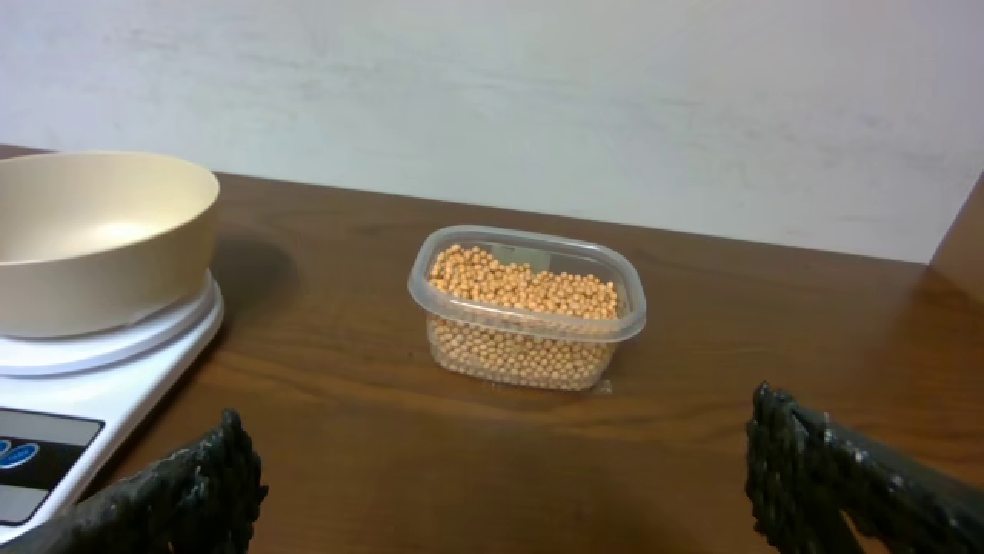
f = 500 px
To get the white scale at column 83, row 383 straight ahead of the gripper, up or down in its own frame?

down

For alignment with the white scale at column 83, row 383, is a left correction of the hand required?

Yes

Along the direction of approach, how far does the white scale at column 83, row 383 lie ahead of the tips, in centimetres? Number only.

15.7

